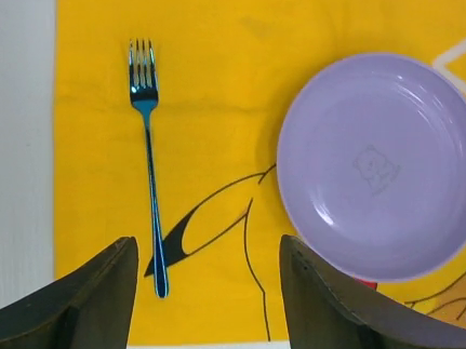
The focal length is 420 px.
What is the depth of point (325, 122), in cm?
37.1
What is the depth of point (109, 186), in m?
0.350
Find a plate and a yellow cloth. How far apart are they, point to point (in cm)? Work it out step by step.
Plate: pixel (383, 164), depth ≈ 38.1 cm
Yellow cloth: pixel (243, 13), depth ≈ 37.2 cm
Difference across the image ≈ 18.4 cm
Depth difference = 38.1 - 37.2 = 0.9 cm
Total distance = √(difference across the image² + depth difference²) = √(18.4² + 0.9²) = 18.4 cm
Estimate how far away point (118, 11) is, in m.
0.357
